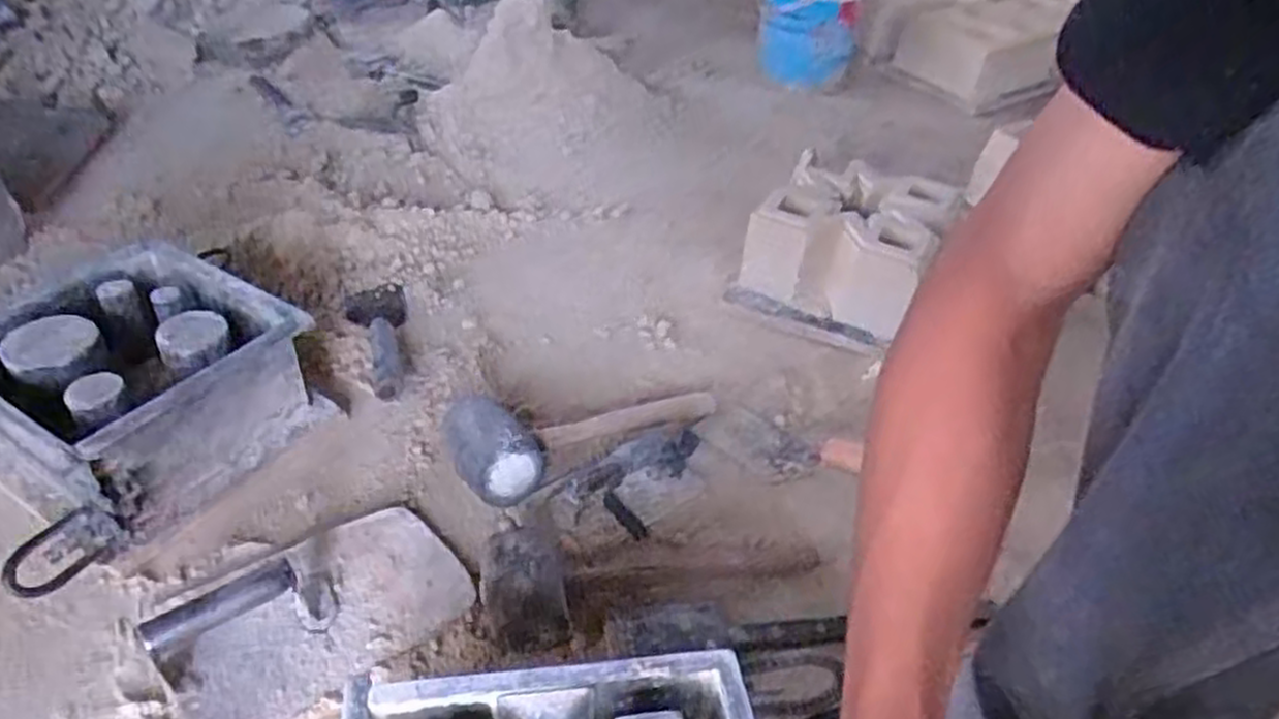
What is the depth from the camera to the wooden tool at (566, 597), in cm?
68.8
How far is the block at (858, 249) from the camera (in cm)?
101.1
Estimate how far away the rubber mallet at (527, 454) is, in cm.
80.1
